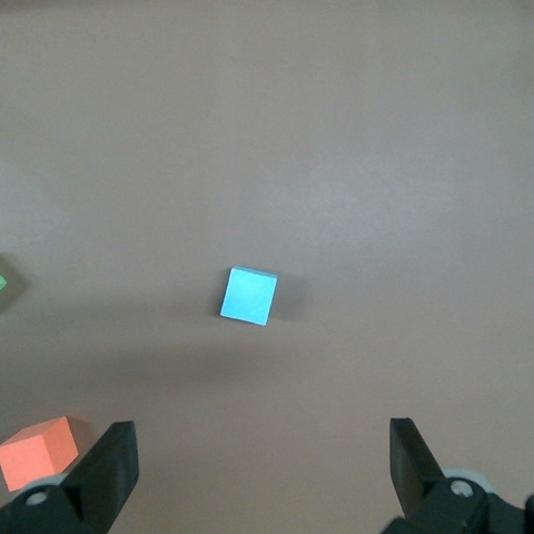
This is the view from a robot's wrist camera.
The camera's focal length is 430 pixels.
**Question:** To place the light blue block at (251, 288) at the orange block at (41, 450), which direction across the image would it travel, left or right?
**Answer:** left

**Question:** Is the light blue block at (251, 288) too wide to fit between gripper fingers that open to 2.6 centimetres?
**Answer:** Yep.

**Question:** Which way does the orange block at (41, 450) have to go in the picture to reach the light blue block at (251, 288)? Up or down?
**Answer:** up

